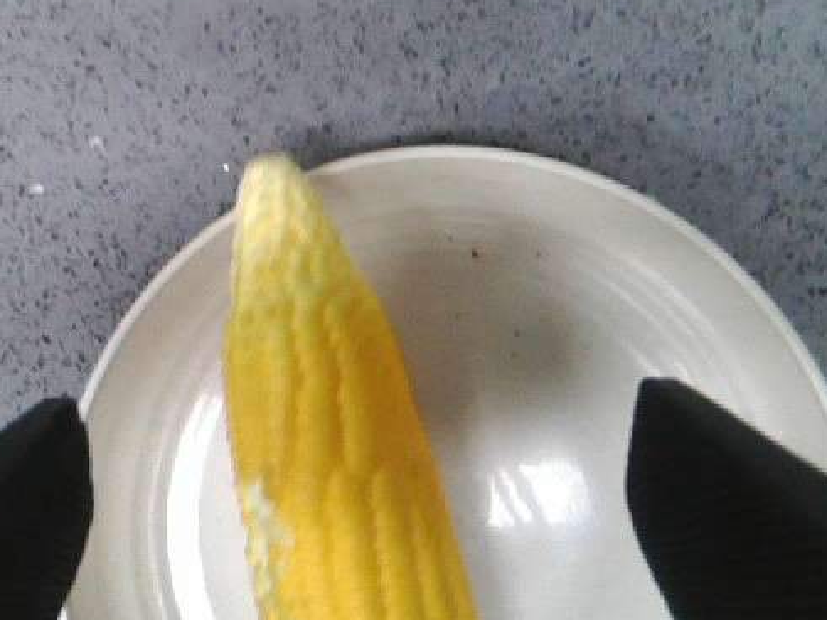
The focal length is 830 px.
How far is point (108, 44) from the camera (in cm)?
24.8
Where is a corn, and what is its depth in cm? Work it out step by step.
Location: (352, 555)
Edges: (232, 442), (415, 406)
Size in pixels = sqrt((415 - 232)**2 + (442 - 406)**2) = 187 px
Real size ~ 4.0 cm
Distance = focal length * real size / size in pixels = 830 * 4.0 / 187 = 17.8 cm
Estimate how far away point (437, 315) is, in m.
0.23
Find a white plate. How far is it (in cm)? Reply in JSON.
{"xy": [539, 287], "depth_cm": 22.3}
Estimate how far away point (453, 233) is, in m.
0.22
